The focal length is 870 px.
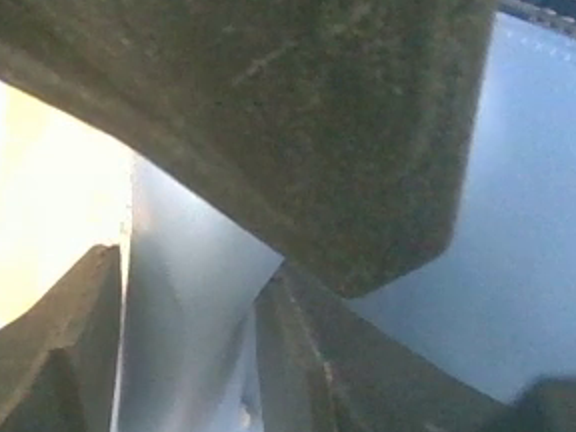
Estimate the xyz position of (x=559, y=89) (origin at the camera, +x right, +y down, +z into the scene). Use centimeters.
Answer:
(3.6, -1.7, 12.1)

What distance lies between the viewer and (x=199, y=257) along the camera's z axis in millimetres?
112

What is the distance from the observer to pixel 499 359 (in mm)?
134

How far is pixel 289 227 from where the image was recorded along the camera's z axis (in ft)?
0.245

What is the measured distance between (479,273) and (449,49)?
0.243 ft

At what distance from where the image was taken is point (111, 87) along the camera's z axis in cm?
6.5

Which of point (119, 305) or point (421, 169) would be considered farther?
point (119, 305)

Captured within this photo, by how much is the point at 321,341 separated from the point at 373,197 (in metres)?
0.032

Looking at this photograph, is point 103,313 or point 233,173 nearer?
point 233,173

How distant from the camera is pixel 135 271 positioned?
12.0 cm

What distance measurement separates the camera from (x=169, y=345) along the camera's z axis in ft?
0.399

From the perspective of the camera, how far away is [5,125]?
0.575 feet

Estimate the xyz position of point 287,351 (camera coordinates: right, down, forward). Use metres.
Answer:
(0.000, 0.016, 0.103)

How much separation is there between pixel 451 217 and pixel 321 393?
22mm

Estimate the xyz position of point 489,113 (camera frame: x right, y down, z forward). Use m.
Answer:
(0.028, -0.015, 0.125)

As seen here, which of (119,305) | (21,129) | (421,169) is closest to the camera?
(421,169)

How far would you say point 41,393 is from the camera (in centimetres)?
8.3

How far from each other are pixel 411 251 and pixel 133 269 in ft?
0.177

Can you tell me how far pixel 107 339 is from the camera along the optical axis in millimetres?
123

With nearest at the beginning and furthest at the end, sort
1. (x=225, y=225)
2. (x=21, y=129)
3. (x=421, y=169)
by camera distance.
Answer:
(x=421, y=169) < (x=225, y=225) < (x=21, y=129)

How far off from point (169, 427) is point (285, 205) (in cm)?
6.8

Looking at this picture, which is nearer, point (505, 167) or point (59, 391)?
point (59, 391)
